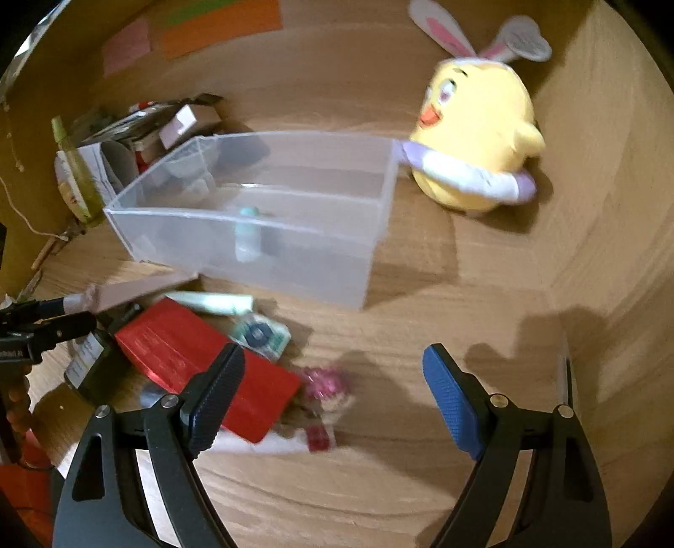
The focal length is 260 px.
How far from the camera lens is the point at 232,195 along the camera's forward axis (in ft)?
0.993

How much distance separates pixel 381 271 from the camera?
21.2cm

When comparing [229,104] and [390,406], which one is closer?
[390,406]

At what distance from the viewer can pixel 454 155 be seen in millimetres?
192

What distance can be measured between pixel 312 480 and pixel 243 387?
66 millimetres

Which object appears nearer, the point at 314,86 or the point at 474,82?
the point at 474,82

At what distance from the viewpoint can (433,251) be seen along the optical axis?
8.93 inches

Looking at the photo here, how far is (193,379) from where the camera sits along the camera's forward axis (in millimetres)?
78

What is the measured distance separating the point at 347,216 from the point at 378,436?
20.6 centimetres

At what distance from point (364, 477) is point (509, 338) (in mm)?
145

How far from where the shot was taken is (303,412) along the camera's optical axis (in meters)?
0.141

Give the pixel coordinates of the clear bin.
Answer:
(261,248)

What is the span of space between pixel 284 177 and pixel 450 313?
0.238 meters

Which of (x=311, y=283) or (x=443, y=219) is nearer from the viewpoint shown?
(x=311, y=283)

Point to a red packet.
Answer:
[201,363]

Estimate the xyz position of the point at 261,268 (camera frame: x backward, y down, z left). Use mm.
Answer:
(-180, -8, 51)

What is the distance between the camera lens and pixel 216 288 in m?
0.206

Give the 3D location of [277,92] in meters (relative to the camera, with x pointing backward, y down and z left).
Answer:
(-0.301, -0.271, 0.080)

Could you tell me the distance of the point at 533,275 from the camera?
0.667ft
